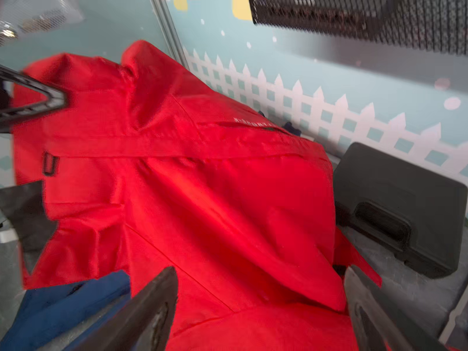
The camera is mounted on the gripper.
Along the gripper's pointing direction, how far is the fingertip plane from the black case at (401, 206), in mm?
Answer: 245 mm
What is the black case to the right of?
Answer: The black case is to the right of the red fabric.
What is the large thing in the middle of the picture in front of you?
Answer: It is a piece of bright red fabric, which looks like a garment or bag with straps.
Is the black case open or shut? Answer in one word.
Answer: Shut
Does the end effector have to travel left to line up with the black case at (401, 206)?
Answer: no
